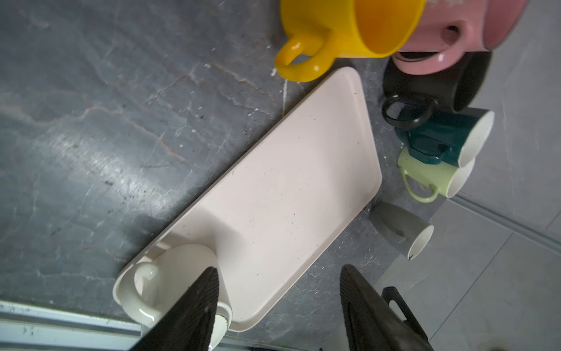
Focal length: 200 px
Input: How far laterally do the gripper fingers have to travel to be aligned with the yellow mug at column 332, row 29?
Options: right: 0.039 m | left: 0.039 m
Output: right: 0.039 m
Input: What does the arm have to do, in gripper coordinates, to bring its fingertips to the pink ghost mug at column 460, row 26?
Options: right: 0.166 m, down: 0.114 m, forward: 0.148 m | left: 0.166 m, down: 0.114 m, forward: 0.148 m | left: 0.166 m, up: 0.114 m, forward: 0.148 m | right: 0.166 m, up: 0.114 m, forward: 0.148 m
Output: right: 0.166 m, up: 0.114 m, forward: 0.148 m
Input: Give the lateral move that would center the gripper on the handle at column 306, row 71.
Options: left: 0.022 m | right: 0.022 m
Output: right: 0.022 m
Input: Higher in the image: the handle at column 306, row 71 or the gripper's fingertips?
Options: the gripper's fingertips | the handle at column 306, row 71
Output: the handle at column 306, row 71
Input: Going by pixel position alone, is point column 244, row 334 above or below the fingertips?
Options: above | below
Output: below
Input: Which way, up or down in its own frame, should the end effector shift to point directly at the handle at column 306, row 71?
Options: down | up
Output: up
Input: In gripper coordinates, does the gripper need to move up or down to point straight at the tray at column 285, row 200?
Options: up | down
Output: down
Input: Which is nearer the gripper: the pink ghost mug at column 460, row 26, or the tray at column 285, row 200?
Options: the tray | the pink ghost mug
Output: the tray
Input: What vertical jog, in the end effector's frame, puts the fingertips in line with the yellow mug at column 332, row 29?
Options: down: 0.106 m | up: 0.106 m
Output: up: 0.106 m
